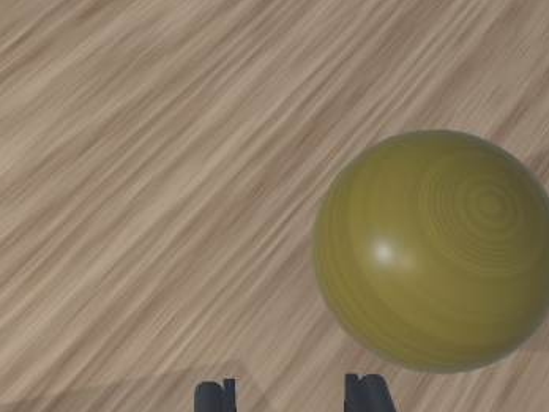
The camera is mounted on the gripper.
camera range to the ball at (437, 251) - 6.4 inches
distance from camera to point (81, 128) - 8.7 inches
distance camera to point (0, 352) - 7.5 inches
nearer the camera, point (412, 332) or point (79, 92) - Point (412, 332)
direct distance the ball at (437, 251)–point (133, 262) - 3.7 inches
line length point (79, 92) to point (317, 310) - 4.2 inches
